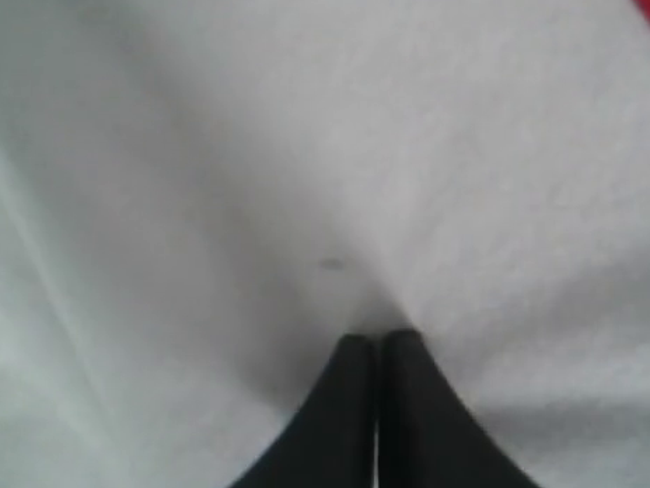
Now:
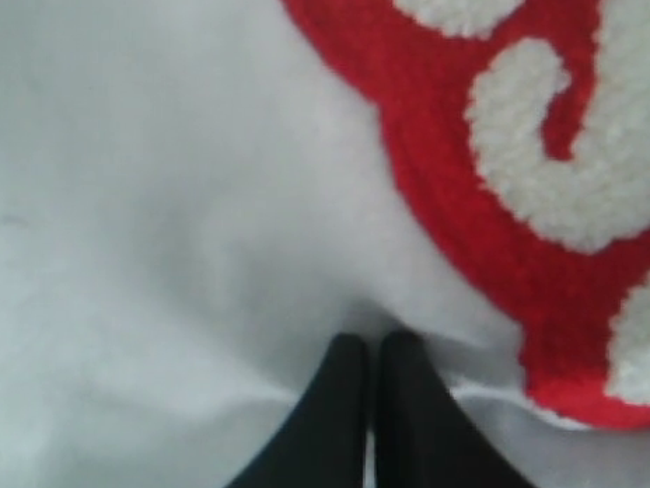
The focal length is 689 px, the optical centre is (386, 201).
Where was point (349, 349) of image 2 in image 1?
on the gripper
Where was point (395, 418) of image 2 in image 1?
on the gripper
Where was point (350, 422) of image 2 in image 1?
on the gripper
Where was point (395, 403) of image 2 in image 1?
on the gripper
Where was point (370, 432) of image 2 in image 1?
on the gripper
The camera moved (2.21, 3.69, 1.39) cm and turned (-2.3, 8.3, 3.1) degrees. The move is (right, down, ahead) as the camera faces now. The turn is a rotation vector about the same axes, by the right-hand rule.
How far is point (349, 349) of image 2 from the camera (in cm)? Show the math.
In image 1: it moves with the camera, so can't triangulate
Depth ≈ 10.8 cm
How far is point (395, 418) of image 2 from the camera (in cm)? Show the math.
In image 1: it moves with the camera, so can't triangulate
Depth ≈ 9.2 cm
